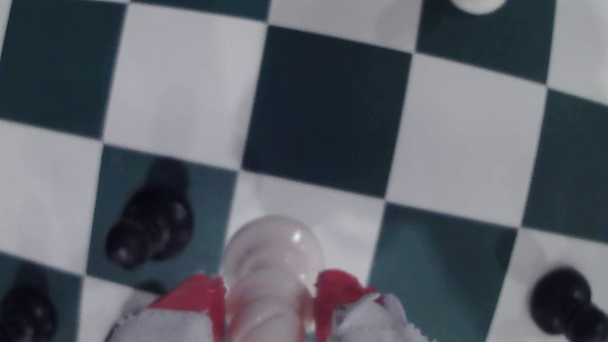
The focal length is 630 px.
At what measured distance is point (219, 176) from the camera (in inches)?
6.12

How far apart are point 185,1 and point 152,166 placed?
43 mm

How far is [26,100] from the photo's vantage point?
0.16 m

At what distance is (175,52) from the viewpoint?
0.15m

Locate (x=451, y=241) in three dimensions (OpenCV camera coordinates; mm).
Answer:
(38, 18, 154)

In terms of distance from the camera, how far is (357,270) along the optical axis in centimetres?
15.6

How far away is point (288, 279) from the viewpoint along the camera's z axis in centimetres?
11.0

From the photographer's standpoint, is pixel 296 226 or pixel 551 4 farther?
pixel 551 4

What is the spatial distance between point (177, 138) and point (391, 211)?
5.6 centimetres

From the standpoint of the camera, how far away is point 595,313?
127mm

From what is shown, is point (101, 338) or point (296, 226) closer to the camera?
point (296, 226)

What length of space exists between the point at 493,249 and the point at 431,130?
0.04 m

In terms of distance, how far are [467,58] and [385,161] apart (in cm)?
3.4

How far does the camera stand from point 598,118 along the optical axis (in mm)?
149

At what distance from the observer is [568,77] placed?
0.487 feet

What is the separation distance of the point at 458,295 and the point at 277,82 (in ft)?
0.23

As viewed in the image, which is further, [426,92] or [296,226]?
[426,92]

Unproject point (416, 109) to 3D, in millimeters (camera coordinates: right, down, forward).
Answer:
(28, -15, 151)

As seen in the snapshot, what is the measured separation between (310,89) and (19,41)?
8.1 cm

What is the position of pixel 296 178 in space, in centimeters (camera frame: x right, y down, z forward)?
(-0.2, 0.2, 15.5)

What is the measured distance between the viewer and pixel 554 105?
0.490 ft
